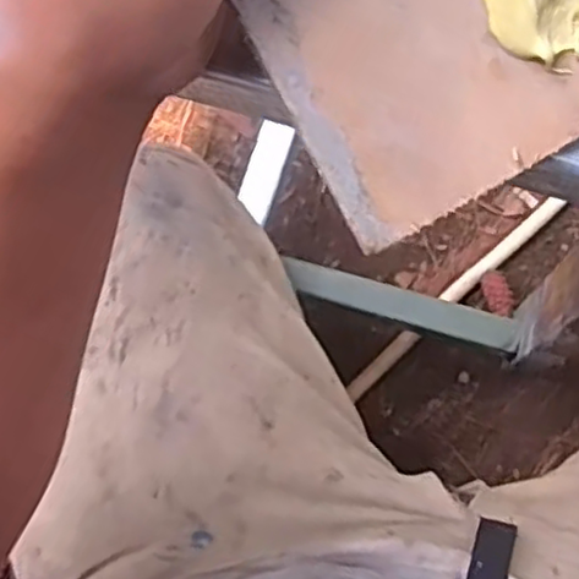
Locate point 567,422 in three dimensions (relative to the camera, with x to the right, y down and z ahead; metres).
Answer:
(0.271, 0.128, 0.809)

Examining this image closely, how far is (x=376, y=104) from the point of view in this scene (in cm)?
24.0

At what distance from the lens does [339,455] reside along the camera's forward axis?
57.0 centimetres

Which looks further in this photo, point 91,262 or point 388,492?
point 388,492

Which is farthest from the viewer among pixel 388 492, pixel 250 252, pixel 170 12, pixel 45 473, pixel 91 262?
pixel 250 252

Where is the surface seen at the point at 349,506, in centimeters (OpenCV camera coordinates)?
(3.9, 12.8, 53.4)

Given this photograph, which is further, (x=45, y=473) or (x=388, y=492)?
(x=388, y=492)

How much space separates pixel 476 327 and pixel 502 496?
18.0 centimetres

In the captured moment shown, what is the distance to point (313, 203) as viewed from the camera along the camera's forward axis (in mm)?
877

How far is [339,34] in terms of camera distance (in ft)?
0.770

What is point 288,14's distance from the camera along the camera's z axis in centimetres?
23.4

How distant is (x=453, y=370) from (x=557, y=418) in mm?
111

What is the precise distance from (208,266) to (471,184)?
1.215ft

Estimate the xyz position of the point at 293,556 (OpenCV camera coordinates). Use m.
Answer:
(0.005, 0.146, 0.503)

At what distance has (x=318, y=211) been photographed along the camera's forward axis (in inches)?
34.39

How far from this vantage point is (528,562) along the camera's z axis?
53.4 cm

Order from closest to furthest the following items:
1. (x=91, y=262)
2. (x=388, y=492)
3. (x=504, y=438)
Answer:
(x=91, y=262) → (x=388, y=492) → (x=504, y=438)

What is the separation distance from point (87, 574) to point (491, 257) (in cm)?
47.4

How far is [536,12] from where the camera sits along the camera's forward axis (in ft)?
0.741

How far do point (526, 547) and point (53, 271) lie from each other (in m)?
0.380

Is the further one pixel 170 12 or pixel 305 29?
pixel 305 29

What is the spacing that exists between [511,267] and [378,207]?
2.027ft

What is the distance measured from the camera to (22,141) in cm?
23.5
